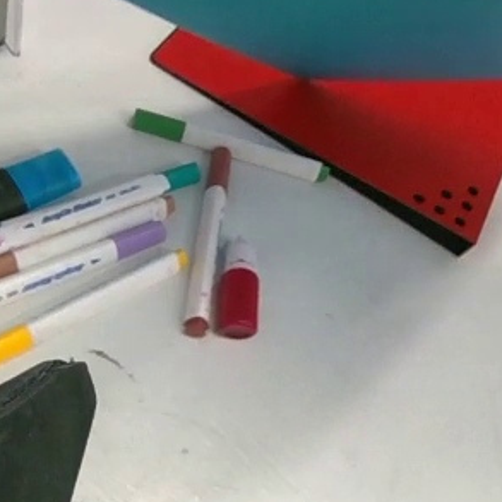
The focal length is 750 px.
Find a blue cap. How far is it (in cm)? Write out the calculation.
Position in the image: (48, 177)
Edge pixels: (19, 190), (71, 164)
Span in pixels = √((71 − 19)² + (190 − 164)²) = 58 px
Real span ≈ 3.0 cm
Distance = focal length × real span ÷ span in pixels = 750 × 3.0 ÷ 58 = 38.8 cm
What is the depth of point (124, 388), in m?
0.363
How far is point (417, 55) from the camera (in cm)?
40.2
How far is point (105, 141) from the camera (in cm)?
42.7
